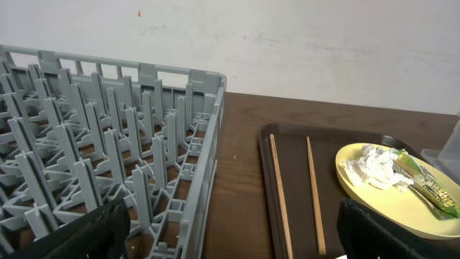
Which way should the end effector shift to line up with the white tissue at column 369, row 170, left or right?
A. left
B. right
B.
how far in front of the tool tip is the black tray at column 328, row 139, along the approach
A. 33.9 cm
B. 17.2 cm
A.
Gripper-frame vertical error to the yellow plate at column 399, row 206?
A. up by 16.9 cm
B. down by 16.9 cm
B.
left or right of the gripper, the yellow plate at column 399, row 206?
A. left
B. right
B.
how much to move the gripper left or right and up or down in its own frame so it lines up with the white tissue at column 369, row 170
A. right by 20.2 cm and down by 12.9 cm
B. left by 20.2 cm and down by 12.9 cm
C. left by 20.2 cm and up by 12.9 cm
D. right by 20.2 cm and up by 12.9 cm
A.
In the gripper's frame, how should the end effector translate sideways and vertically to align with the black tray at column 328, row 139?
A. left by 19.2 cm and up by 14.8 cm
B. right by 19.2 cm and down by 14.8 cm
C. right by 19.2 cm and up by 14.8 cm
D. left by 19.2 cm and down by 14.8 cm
B.
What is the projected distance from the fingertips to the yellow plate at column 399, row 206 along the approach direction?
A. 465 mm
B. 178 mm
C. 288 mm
B.
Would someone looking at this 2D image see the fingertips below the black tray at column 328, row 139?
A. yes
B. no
A.
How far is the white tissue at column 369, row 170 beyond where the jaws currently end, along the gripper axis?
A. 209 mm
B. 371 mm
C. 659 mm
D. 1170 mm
A.
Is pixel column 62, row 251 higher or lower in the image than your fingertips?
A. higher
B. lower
B.
